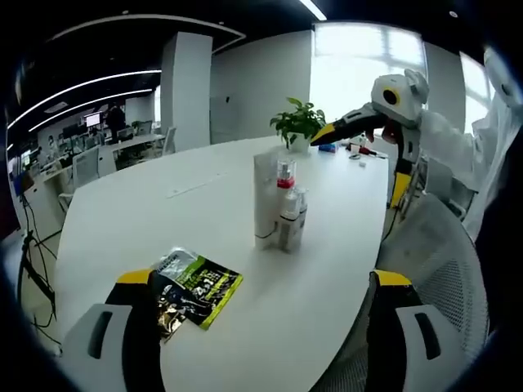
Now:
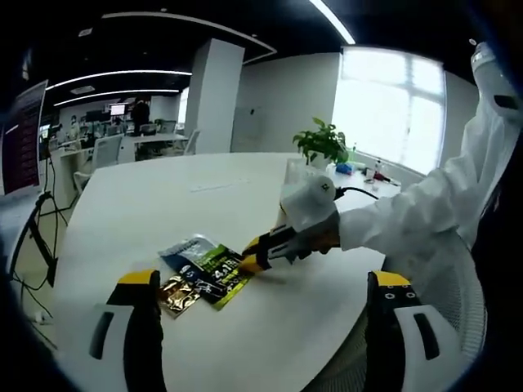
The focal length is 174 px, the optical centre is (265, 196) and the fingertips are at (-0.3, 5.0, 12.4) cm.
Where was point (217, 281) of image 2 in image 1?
[200, 299]
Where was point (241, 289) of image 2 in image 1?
[226, 304]
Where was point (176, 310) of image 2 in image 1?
[165, 335]
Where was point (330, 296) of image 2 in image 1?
[323, 298]
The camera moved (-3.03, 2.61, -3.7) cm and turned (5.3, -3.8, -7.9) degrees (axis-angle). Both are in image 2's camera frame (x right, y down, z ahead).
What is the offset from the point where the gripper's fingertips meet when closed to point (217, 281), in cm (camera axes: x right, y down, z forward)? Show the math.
In image 1: (200, 299)
Lens distortion: too large to triangulate
Estimated depth: about 24.9 cm
Right of the camera: about -7.7 cm
Down from the camera: about 13.7 cm
Offset = (right, down, depth) - fingertips = (-7.7, 13.7, 24.9) - (-0.3, 5.0, 12.4) = (-7.4, 8.7, 12.5) cm
Would the fingertips close on that exact spot? no
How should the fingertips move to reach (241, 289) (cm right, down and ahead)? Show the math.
In image 1: (226, 304)
Lens distortion: too large to triangulate
Estimated depth: about 24.5 cm
Right of the camera: about -3.7 cm
Down from the camera: about 14.7 cm
Offset = (right, down, depth) - fingertips = (-3.7, 14.7, 24.5) - (-0.3, 5.0, 12.4) = (-3.4, 9.7, 12.1) cm
Would the fingertips close on that exact spot? no
